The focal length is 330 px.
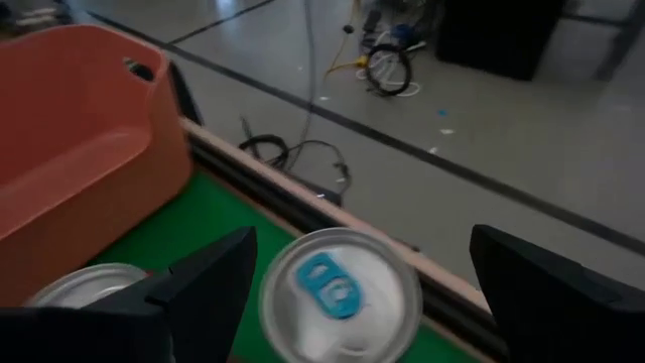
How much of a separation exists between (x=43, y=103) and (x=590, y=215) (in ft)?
5.426

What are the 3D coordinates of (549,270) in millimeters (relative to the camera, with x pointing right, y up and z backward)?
(50, -20, -72)

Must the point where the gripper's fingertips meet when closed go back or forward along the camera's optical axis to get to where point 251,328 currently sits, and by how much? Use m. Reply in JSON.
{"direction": "forward", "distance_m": 0.122}

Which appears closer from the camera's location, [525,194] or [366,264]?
[366,264]

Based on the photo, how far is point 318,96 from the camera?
1.940m

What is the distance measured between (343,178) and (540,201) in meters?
0.826

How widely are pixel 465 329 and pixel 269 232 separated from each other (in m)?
0.165

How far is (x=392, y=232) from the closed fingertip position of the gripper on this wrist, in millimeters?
1209

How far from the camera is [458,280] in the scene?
0.233 m

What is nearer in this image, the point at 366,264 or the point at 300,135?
the point at 366,264

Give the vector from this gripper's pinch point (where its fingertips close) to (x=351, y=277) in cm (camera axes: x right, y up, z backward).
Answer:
(-0.2, -1.4, -0.3)

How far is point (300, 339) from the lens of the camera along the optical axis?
0.329ft

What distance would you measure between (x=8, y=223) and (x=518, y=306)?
1.326 ft

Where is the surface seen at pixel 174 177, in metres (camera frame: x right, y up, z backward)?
(-0.136, 0.004, -0.295)

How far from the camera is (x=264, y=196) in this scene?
290 millimetres

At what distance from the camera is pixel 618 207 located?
1304mm

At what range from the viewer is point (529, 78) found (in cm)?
191.7

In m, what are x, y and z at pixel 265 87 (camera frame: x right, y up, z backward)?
(-0.373, 0.593, -2.043)

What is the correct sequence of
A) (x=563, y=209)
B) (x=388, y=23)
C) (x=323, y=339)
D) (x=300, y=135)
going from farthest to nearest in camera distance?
(x=388, y=23) > (x=300, y=135) > (x=563, y=209) > (x=323, y=339)

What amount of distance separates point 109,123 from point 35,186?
0.095 meters

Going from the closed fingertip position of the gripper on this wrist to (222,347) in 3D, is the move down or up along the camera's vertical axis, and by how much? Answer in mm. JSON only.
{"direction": "down", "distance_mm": 23}

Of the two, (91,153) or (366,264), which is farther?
(91,153)

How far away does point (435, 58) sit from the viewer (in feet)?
7.127

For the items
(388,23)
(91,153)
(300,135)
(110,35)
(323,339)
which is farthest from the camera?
(388,23)

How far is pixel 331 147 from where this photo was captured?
1628 mm

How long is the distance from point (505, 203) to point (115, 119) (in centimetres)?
139.6

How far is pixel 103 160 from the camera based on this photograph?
0.349 meters
